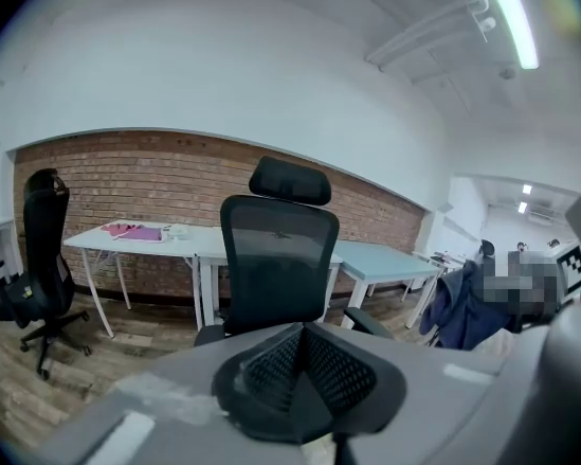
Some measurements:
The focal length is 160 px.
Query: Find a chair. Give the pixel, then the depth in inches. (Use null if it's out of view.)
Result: [278, 258], 24.4 inches
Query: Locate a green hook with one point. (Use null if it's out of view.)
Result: null
